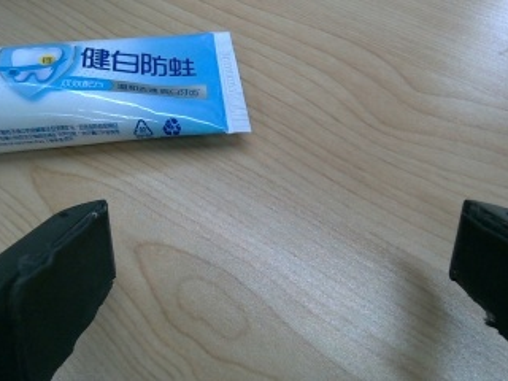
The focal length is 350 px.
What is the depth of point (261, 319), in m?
0.104
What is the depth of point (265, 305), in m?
0.106
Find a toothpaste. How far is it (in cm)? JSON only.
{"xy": [73, 88], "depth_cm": 12.1}
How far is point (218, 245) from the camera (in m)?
0.116
